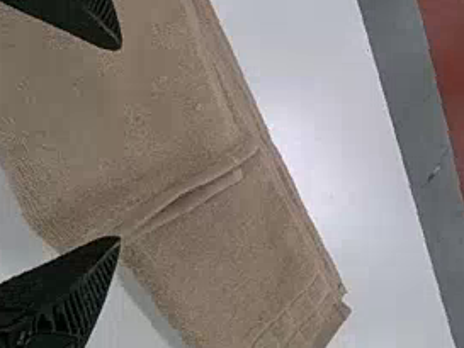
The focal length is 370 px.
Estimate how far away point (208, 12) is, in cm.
31.4
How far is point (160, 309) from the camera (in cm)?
29.5
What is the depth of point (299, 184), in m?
0.389
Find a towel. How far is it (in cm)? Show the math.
Position in the image: (124, 134)
Edge pixels: (28, 223), (259, 114)
Size in pixels = √((259 − 28)² + (223 − 114)²) = 255 px
True size ≈ 20.1 cm
Distance from the camera = focal length × true size / size in pixels = 370 × 20.1 / 255 = 29.2 cm
